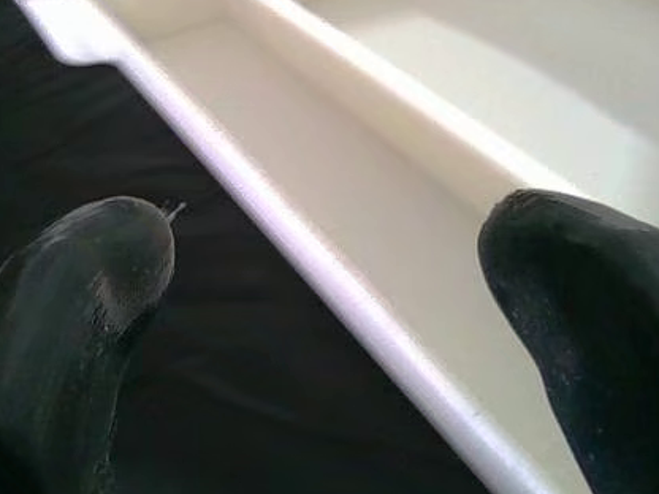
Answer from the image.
depth from camera for point (x=488, y=49)
Options: 91.3cm | 21.0cm | 43.8cm
Answer:
21.0cm
Tell me how far into the scene point (x=621, y=333) sits, measured from the camera.
Options: 7.1cm | 11.1cm
Answer:
7.1cm
How much farther from the camera is point (x=575, y=146) than point (x=110, y=398)?
Options: 10.1cm | 41.8cm | 20.6cm | 84.9cm
Answer:
10.1cm
Estimate how far from the lens point (x=110, y=355) is.
Options: 7.4cm | 10.7cm
Answer:
7.4cm
Which of point (x=591, y=342) and point (x=361, y=152) is the camera farther from?
Options: point (x=361, y=152) | point (x=591, y=342)
Answer:
point (x=361, y=152)
